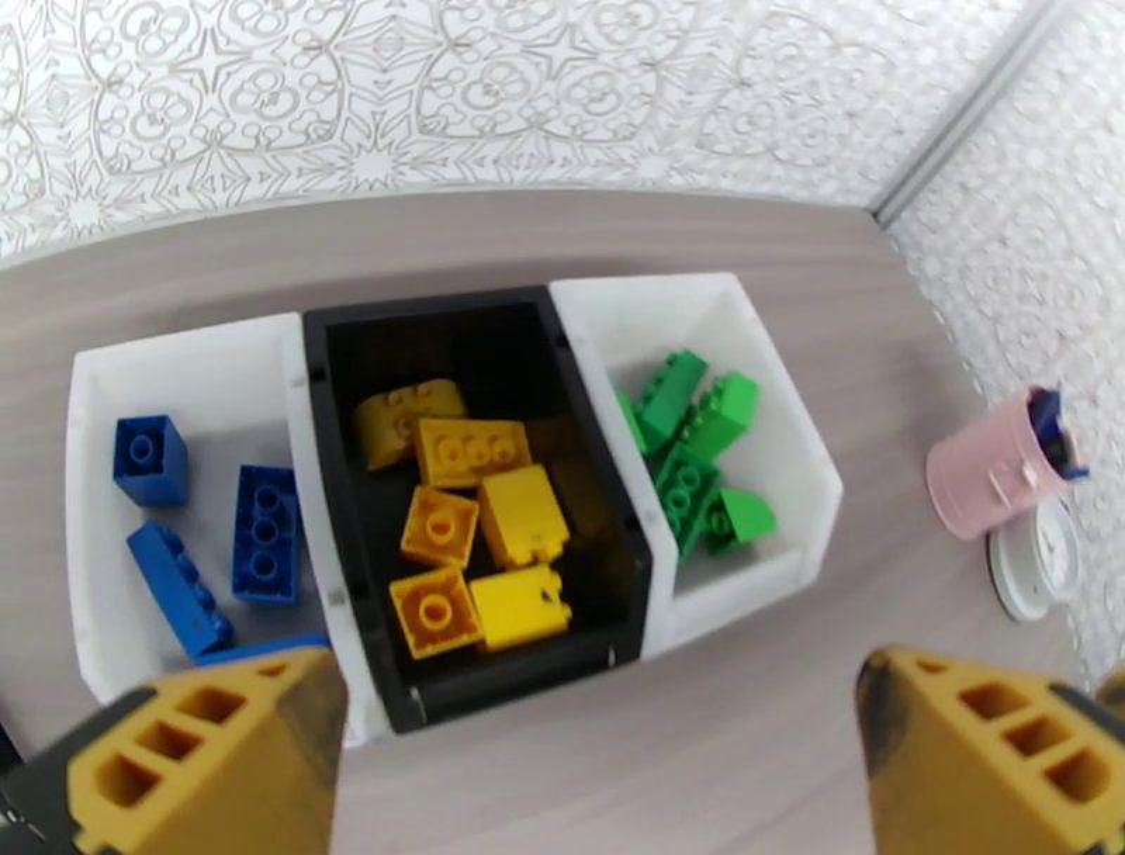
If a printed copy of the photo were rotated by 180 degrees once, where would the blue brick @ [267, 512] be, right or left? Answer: right
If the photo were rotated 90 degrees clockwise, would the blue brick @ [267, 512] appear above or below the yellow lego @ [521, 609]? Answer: above
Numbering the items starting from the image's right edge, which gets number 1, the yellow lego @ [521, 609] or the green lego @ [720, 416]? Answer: the green lego
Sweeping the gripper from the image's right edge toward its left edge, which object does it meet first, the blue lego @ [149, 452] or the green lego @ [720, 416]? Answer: the green lego
